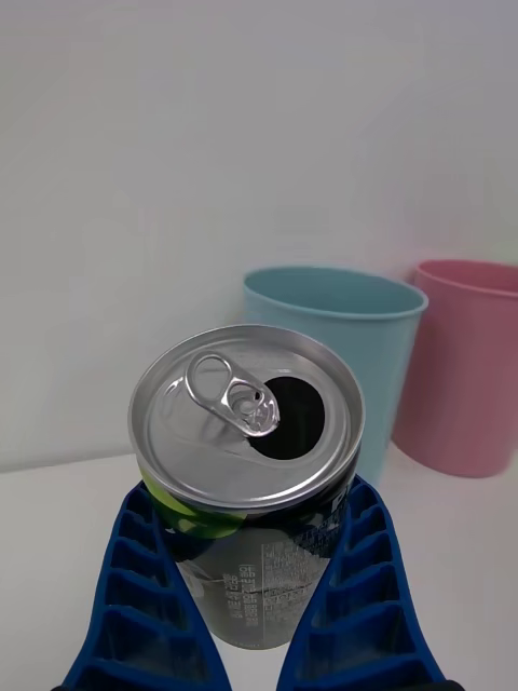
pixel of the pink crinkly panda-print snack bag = pink crinkly panda-print snack bag not visible
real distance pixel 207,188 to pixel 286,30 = 16 centimeters
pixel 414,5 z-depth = 42 centimeters
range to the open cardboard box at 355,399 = no open cardboard box in view
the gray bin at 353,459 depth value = gray bin not found
